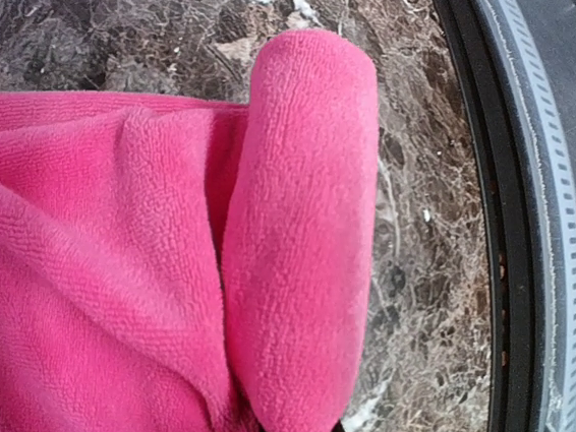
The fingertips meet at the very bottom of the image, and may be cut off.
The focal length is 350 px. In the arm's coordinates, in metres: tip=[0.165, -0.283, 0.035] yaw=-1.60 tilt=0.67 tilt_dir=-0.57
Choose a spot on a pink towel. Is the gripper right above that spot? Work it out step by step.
Pink towel: pixel (174, 245)
Spot straight below the gripper: (275, 400)
Error right in the image: about -0.036 m
Error up in the image: about 0.052 m
Image right, in the arm's axes = (cos(yaw), sin(yaw)) = (cos(-1.60), sin(-1.60)) = (-0.029, -1.000)
Image up, in the arm's axes = (-sin(yaw), cos(yaw)) = (1.000, -0.029)
Move = error right * image right + error up * image up = -0.036 * (-0.029, -1.000) + 0.052 * (1.000, -0.029) = (0.053, 0.034) m
Target = tip + move = (0.165, -0.283) + (0.053, 0.034) = (0.218, -0.249) m
Distance to move = sqrt(0.053^2 + 0.034^2) = 0.063 m
Lined up (within 0.02 m)? 0.063 >= 0.02, so no
